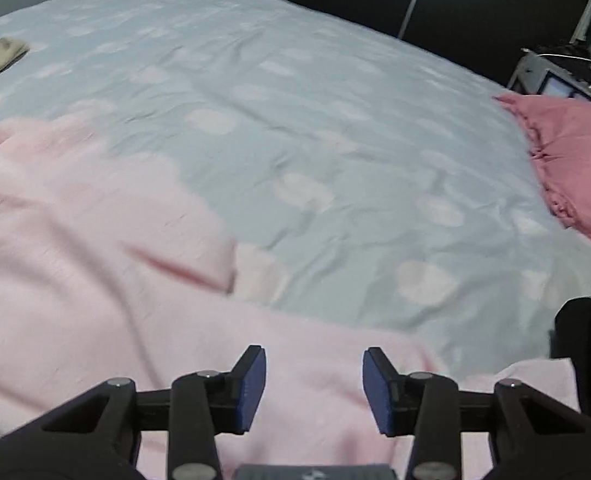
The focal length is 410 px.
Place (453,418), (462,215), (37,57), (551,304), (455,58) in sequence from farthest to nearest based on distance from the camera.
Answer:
(455,58) > (37,57) > (462,215) > (551,304) > (453,418)

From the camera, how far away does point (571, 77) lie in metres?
1.35

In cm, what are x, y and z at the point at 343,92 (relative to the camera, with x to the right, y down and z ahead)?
(8.9, -28.5, 75.2)

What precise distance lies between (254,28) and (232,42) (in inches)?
6.80

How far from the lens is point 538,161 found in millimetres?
783

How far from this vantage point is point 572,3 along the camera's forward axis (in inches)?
61.68

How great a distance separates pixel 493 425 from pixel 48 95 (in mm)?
661

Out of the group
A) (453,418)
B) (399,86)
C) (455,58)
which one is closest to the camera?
(453,418)

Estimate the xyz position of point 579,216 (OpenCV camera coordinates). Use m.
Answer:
(0.514, -0.049, 0.616)

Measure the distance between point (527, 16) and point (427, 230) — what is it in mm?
2038

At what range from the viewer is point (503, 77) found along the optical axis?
195.3 centimetres

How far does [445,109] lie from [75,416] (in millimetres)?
931

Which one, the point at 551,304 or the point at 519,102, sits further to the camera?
the point at 519,102

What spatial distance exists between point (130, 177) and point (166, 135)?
0.342ft

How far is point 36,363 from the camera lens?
242 millimetres

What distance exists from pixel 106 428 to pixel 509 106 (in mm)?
1261

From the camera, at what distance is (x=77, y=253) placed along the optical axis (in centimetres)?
27.2

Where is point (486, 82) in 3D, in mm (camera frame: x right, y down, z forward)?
(646, -551, 1225)

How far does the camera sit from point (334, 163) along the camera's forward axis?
543mm

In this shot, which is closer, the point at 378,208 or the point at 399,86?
the point at 378,208

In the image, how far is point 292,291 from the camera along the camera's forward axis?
365 mm

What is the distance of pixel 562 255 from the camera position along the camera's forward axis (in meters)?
0.54

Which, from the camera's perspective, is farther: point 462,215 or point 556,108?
point 556,108
